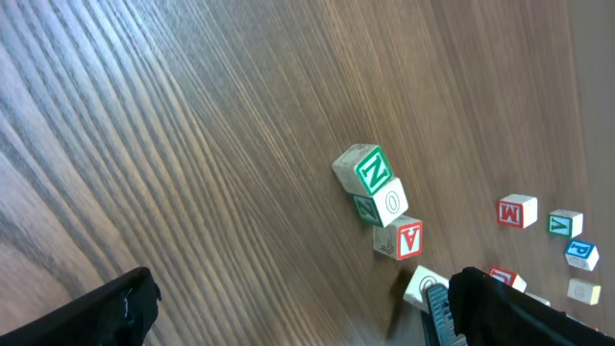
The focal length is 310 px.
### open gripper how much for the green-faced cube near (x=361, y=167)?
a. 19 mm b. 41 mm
b

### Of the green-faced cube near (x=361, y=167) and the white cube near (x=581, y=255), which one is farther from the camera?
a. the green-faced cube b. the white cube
b

